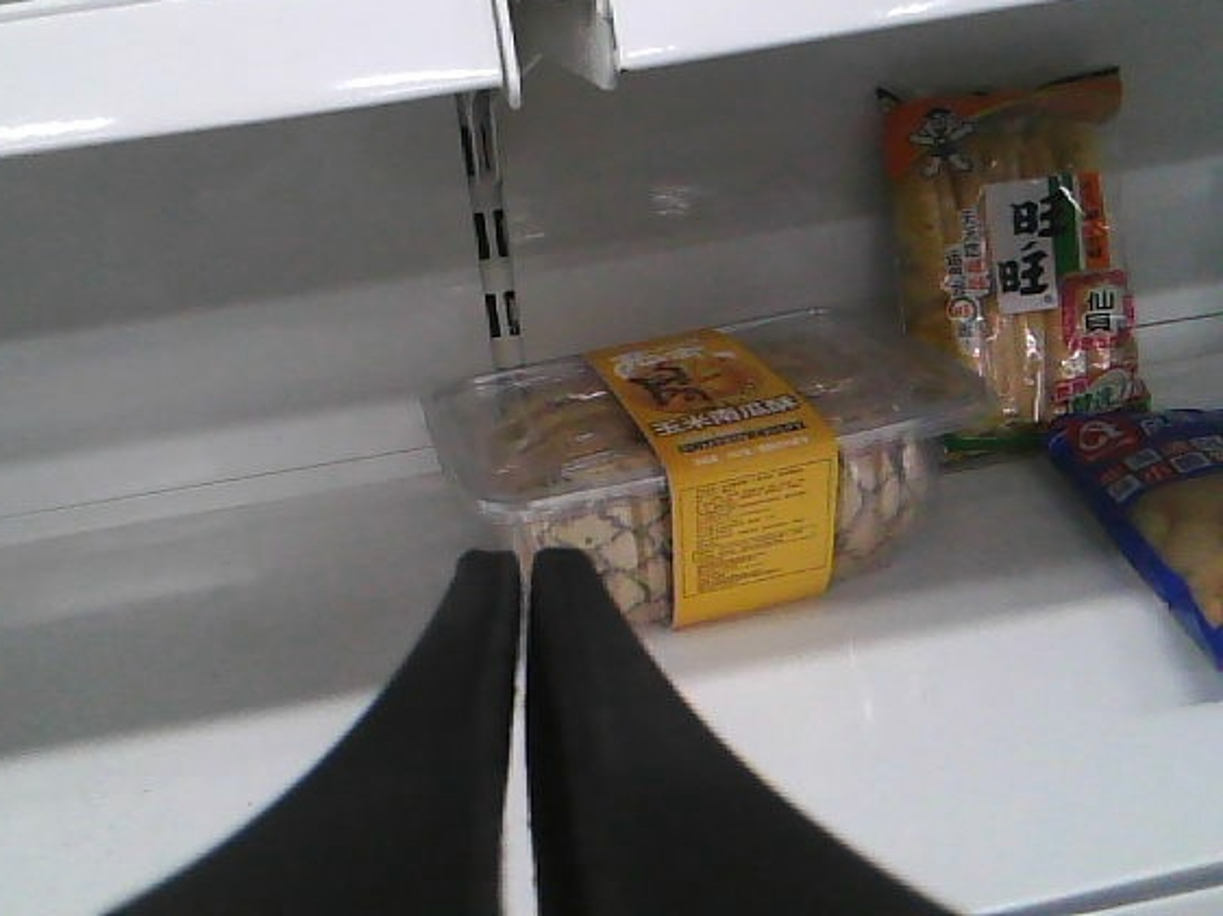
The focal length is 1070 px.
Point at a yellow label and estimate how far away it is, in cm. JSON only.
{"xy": [723, 471], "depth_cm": 43.6}
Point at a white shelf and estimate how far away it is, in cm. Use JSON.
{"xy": [159, 590], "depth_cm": 57.5}
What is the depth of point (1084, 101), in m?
0.58
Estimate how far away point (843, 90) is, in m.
0.60
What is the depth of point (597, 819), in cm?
6.8
